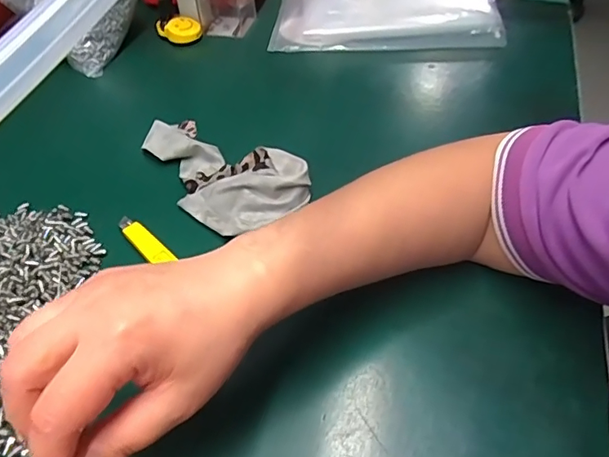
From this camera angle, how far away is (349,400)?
0.967 feet

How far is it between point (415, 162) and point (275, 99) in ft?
0.82

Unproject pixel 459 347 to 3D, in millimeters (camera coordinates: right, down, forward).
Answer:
(96, 75, 313)

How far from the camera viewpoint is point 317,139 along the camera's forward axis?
1.765 ft

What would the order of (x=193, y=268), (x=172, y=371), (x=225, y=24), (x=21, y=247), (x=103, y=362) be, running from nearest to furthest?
(x=103, y=362)
(x=172, y=371)
(x=193, y=268)
(x=21, y=247)
(x=225, y=24)

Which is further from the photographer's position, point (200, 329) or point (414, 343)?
point (414, 343)

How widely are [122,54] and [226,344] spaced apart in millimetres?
518

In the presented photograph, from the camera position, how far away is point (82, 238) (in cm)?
39.4

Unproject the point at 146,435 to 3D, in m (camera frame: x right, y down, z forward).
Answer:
(-0.070, 0.091, 0.215)

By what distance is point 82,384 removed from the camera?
0.627 feet

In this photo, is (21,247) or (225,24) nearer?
(21,247)

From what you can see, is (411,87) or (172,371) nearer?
(172,371)

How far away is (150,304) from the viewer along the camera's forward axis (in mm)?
210

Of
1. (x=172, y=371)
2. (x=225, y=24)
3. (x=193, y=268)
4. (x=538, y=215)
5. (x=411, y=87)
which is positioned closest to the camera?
(x=172, y=371)

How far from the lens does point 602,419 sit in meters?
0.28

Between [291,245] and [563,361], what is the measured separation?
0.593 feet

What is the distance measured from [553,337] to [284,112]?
347 mm

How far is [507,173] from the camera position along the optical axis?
12.36 inches

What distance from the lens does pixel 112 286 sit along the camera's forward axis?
21.7 centimetres

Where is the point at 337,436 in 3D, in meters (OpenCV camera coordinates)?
(0.018, 0.118, 0.280)

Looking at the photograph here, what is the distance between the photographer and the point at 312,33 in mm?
591

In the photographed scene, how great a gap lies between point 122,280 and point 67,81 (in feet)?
1.49

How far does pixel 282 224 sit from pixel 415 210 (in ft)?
0.27
